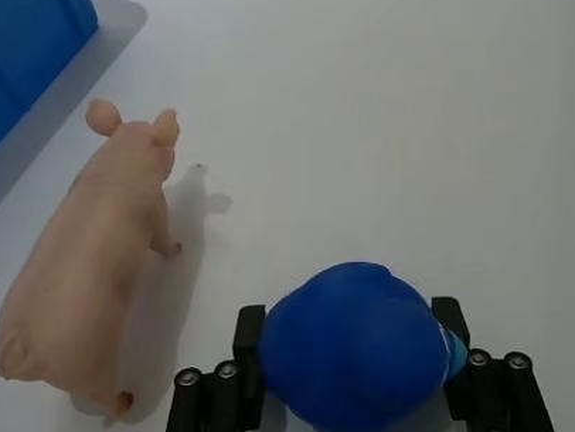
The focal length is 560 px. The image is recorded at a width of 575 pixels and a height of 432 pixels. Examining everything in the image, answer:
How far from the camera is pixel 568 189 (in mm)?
204

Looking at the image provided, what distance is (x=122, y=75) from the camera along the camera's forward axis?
0.26 metres

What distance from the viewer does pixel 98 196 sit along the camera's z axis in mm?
160

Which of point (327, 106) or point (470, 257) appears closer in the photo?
point (470, 257)

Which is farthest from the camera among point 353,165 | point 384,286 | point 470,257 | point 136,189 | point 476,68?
point 476,68

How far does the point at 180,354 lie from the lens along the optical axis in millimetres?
182

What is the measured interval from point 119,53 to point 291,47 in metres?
0.08

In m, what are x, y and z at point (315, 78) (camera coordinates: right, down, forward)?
(0.012, -0.061, 0.246)

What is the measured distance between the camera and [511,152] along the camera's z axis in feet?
0.71

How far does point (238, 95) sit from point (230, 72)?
15 mm

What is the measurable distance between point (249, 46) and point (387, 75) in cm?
6.7

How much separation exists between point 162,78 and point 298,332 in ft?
0.50

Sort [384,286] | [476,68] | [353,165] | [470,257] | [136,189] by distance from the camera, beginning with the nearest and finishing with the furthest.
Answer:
[384,286] → [136,189] → [470,257] → [353,165] → [476,68]

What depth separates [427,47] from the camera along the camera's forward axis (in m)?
0.25

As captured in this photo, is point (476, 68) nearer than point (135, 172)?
No

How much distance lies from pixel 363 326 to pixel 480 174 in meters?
0.10

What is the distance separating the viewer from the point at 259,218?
0.21 meters

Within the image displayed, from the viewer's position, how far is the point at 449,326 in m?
0.15

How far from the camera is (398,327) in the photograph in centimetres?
13.4

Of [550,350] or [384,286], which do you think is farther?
[550,350]

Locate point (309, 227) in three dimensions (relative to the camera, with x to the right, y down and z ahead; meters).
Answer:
(0.008, 0.004, 0.204)

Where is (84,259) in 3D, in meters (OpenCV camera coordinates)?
(-0.052, 0.011, 0.149)

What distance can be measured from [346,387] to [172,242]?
0.09 meters
